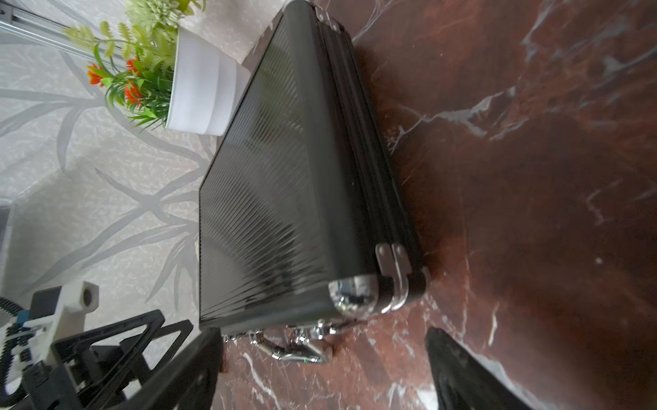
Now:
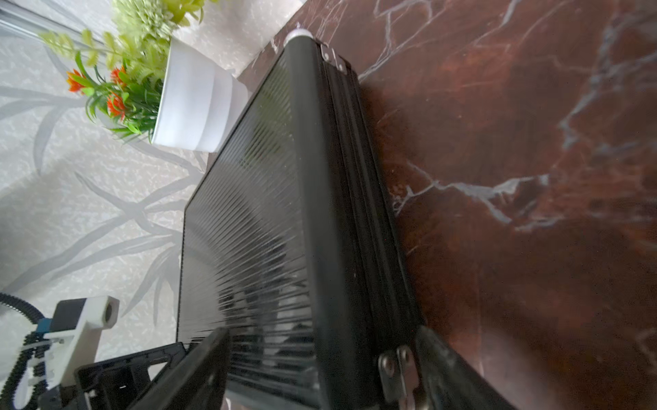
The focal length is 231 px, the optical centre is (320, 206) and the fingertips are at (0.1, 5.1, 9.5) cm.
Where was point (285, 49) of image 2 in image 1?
[283, 17]
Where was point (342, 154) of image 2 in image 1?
[339, 100]
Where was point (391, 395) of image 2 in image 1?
[386, 271]
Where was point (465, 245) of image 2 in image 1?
[449, 164]
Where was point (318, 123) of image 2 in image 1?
[316, 72]
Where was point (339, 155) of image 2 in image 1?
[337, 102]
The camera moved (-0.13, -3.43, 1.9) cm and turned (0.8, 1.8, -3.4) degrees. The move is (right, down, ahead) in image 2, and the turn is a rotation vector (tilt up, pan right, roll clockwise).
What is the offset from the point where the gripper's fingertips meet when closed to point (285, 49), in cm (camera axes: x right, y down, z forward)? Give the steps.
In image 1: (283, 17)
Lens distortion: small, but non-square pixels can throw off triangulation
Depth by eye ~ 14.9 cm
Right of the camera ~ -2.3 cm
Down from the camera ~ -9.4 cm
From the fingertips = (right, down, depth) - fingertips = (-2.3, -9.4, 14.9) - (0.1, 5.1, 9.5) = (-2.4, -14.5, 5.4) cm
If I closed now, would that point be between the fingertips? no
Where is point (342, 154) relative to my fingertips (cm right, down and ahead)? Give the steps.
In image 1: (339, 100)
Lens distortion: small, but non-square pixels can throw off triangulation
Depth by eye ~ 12.0 cm
Right of the camera ~ 1.1 cm
Down from the camera ~ -2.5 cm
From the fingertips = (right, down, depth) - fingertips = (1.1, -2.5, 12.0) - (0.1, 5.1, 9.5) = (1.0, -7.6, 2.5) cm
If I closed now, would that point be between the fingertips? no
